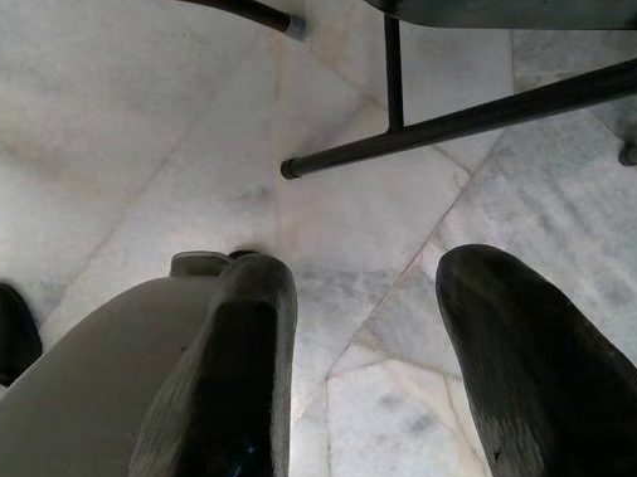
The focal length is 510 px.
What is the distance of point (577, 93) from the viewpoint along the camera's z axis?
339 millimetres

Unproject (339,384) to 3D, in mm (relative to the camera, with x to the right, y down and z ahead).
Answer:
(26, 187, 651)

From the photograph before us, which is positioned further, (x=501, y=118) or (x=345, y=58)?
(x=345, y=58)

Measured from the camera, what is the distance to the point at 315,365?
64.8 cm

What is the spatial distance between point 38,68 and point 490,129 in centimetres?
52.7

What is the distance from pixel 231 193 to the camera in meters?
0.63

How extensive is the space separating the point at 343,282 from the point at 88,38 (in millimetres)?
430

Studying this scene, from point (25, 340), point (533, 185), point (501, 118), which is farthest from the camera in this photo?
point (533, 185)

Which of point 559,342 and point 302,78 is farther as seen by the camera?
point 302,78

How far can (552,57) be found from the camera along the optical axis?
658mm

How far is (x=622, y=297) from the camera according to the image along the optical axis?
0.69 meters

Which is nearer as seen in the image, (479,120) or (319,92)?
(479,120)

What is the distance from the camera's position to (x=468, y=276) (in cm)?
8.9

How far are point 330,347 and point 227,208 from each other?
0.22 metres

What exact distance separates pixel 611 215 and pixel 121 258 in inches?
24.96

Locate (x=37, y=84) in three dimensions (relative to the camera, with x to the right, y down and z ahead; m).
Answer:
(-0.340, -0.185, 0.604)

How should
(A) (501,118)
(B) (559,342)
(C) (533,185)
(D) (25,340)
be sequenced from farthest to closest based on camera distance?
(C) (533,185), (D) (25,340), (A) (501,118), (B) (559,342)

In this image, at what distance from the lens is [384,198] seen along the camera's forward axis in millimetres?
650

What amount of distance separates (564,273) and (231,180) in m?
0.45

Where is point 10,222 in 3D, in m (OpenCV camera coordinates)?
(-0.375, -0.020, 0.606)

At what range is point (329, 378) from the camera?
25.56 inches

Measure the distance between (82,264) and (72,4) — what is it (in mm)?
314

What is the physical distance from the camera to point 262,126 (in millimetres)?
632
